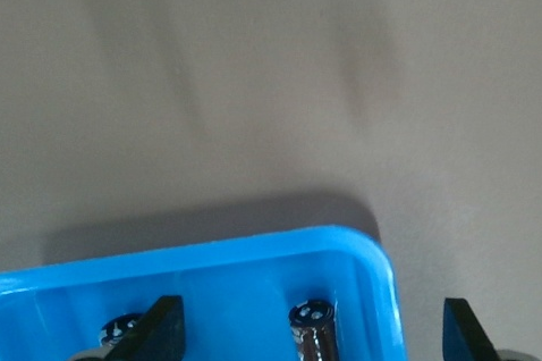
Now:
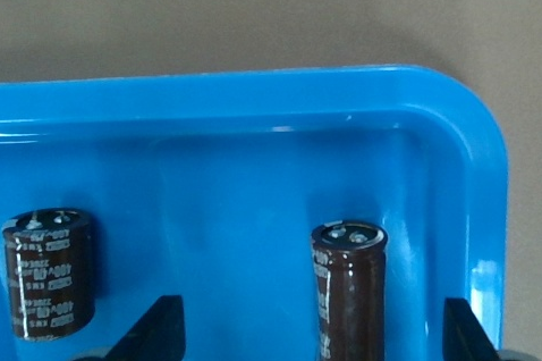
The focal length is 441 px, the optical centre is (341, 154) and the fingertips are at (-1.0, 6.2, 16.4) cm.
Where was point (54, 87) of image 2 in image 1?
[115, 260]
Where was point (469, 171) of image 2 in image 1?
[373, 277]
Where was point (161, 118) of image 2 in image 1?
[187, 269]
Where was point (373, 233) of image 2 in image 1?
[326, 309]
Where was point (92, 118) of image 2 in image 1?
[145, 275]
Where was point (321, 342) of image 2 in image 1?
out of view
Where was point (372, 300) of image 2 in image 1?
[330, 350]
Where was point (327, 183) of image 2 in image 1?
[294, 279]
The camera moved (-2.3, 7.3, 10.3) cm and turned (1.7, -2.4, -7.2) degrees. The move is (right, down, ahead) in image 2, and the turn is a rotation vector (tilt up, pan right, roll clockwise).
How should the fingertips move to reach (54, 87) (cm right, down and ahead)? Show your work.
Match in image 1: (115, 260)
Lens distortion: small
Corrected for the turn = (115, 260) rotated by (-1.7, 2.4, 7.2) degrees = (124, 244)
Parallax in y = 244 - 87 = 157 px
Pixels from centre = 244 - 154 = 90 px
Depth = (focal length * move down - pixels from centre * move ahead) / parallax = (441 * 7.3 - 90 * 10.3) / 157 = (3219.3 - 927) / 157 = 2292.3 / 157 = 14.6 cm
Right of the camera = (x - centre x) * depth / focal length = (54 - 341) * 14.6 / 441 = -9.5 cm
Down from the camera = (y - centre y) * depth / focal length = (87 - 154) * 14.6 / 441 = -2.2 cm
Offset = (right, down, depth) - fingertips = (-9.5, -2.2, 14.6) - (-1.0, 6.2, 16.4) = (-8.5, -8.4, -1.8) cm
Between the fingers? no
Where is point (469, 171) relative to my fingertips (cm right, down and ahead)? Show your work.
Match in image 1: (373, 277)
Lens distortion: small
Corrected for the turn = (373, 277) rotated by (-1.7, 2.4, 7.2) degrees = (375, 296)
Parallax in y = 296 - 171 = 125 px
Pixels from centre = 296 - 154 = 142 px
Depth = (focal length * move down - pixels from centre * move ahead) / parallax = (441 * 7.3 - 142 * 10.3) / 125 = (3219.3 - 1462.6) / 125 = 1756.7 / 125 = 14.1 cm
Right of the camera = (x - centre x) * depth / focal length = (469 - 341) * 14.1 / 441 = 4.1 cm
Down from the camera = (y - centre y) * depth / focal length = (171 - 154) * 14.1 / 441 = 0.5 cm
Offset = (right, down, depth) - fingertips = (4.1, 0.5, 14.1) - (-1.0, 6.2, 16.4) = (5.1, -5.7, -2.3) cm
Between the fingers? no
